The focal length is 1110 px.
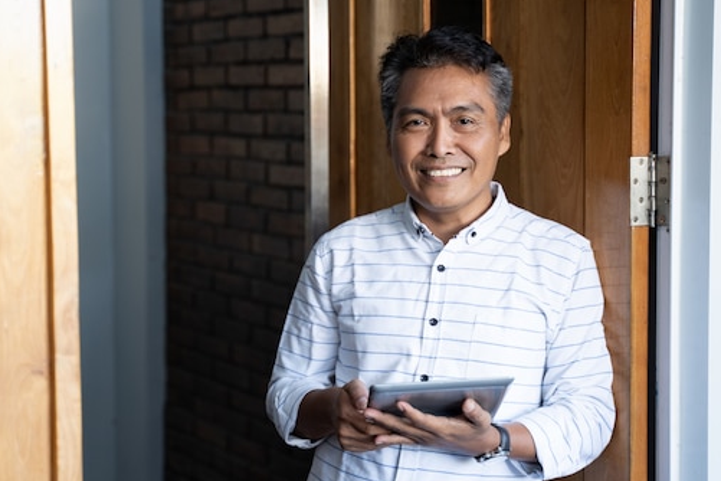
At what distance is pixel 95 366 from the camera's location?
4.98 meters

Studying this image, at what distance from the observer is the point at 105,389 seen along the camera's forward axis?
5.02 meters

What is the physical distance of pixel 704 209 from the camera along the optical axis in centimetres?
223

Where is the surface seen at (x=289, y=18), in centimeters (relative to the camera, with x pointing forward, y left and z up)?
(393, 25, 79)

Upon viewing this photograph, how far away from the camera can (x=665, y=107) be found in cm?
227

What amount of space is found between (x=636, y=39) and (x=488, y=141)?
0.36 m

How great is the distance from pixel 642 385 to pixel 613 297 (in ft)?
0.62

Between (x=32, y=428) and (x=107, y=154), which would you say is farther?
(x=107, y=154)

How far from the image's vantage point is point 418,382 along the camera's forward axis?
2.04m

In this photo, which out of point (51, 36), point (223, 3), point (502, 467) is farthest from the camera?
point (223, 3)

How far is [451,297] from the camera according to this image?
2.21 m

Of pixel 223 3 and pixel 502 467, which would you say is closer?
pixel 502 467

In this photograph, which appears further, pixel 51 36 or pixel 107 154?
pixel 107 154

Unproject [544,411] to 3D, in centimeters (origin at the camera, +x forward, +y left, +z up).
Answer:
(212, -35, -33)

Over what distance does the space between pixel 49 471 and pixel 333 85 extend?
1.66m

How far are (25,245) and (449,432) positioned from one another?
80 cm

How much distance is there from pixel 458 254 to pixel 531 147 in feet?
1.39

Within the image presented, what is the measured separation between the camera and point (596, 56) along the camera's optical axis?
234cm

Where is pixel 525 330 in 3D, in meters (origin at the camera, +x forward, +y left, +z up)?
(2.17, -0.32, -0.18)

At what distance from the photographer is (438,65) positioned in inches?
89.1

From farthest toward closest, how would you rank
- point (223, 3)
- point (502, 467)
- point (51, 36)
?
point (223, 3), point (502, 467), point (51, 36)

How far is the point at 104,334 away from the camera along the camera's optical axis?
4997 millimetres

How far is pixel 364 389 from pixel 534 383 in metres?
0.38
